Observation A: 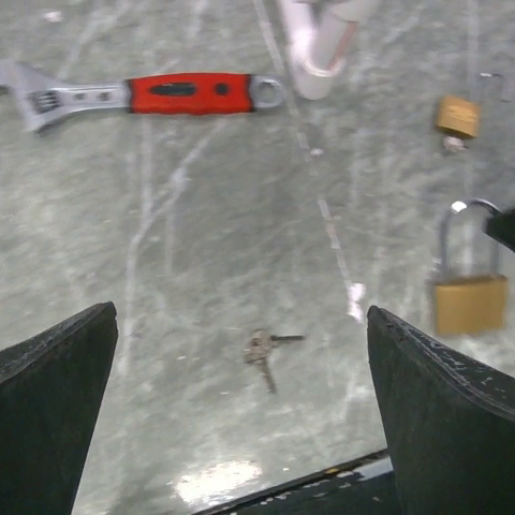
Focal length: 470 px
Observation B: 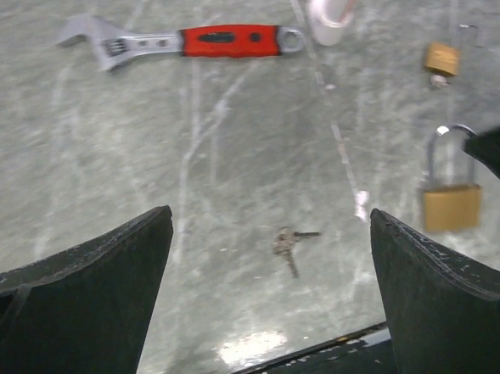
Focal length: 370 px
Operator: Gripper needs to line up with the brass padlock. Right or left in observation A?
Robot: right
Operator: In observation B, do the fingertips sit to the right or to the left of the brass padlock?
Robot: left
